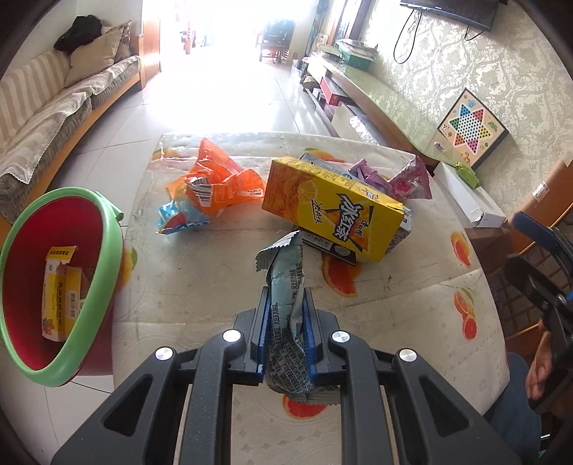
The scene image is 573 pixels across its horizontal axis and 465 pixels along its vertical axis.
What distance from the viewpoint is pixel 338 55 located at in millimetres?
1247

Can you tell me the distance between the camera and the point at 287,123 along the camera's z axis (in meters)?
1.246

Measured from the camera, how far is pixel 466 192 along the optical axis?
49.2 centimetres

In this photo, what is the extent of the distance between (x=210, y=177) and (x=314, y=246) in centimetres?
12.6

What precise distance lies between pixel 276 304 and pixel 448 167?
2.531 feet

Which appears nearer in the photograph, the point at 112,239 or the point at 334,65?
the point at 112,239

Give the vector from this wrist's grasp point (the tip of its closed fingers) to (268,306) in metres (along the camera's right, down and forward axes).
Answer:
(-0.009, -0.003, -0.026)

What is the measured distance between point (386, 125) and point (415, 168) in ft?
1.865

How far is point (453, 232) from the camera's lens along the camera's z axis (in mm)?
308

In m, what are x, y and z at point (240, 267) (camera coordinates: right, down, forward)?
(-0.044, 0.025, 0.208)

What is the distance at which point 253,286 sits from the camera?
20.0 centimetres

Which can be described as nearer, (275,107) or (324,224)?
(324,224)

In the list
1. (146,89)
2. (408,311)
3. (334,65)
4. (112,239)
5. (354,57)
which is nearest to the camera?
(112,239)

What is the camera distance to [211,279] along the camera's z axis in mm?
195

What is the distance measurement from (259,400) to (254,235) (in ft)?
0.528

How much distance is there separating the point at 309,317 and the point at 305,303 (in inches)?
0.47

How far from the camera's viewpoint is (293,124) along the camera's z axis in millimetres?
1254

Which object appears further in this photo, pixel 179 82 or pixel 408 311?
pixel 179 82

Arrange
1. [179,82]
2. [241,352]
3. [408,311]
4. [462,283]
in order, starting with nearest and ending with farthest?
[241,352], [408,311], [462,283], [179,82]

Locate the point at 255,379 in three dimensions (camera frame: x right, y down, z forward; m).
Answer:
(-0.011, 0.049, 0.067)

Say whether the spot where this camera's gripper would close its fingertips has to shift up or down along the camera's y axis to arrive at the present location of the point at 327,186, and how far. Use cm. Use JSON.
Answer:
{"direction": "up", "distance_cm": 8.3}

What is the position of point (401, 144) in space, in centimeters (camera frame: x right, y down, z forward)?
(40.3, -33.9, 64.5)

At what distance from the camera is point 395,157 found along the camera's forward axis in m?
0.396

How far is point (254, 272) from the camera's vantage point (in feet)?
0.682

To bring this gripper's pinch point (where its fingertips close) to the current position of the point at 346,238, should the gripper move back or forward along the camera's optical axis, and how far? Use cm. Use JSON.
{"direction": "forward", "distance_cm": 7.0}

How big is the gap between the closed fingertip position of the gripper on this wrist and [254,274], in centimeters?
8.2

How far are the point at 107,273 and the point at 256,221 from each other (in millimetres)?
164
